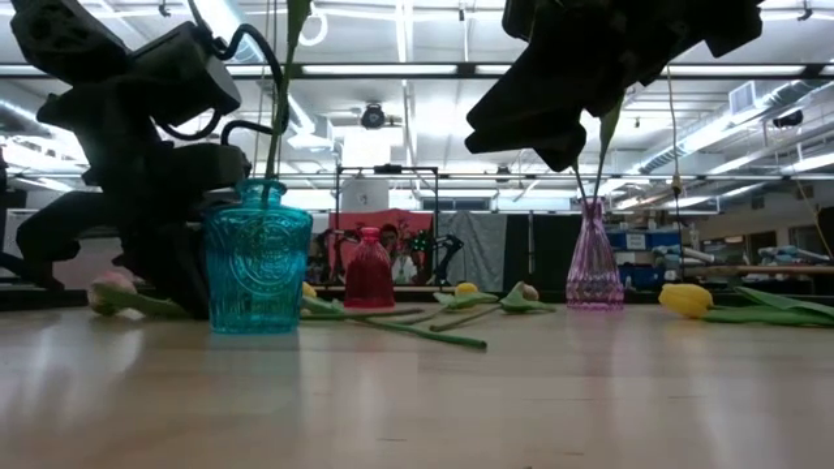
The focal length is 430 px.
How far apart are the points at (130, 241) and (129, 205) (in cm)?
4.3
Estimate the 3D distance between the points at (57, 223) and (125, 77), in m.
0.148
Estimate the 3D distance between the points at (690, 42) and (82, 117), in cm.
44.8
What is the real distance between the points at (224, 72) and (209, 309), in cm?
20.4
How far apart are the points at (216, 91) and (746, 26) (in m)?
0.392
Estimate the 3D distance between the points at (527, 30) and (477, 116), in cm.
11.1
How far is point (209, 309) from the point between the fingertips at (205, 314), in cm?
0.5
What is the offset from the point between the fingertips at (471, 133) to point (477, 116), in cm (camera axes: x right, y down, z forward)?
0.2, -0.6, -1.8
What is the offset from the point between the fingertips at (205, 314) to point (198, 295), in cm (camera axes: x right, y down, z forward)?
-0.1, -1.7, -0.8
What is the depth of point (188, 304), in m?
0.346
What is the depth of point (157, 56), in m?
0.331
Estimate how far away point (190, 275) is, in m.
0.344
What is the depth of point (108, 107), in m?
0.336
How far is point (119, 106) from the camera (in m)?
0.341
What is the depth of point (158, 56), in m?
0.330
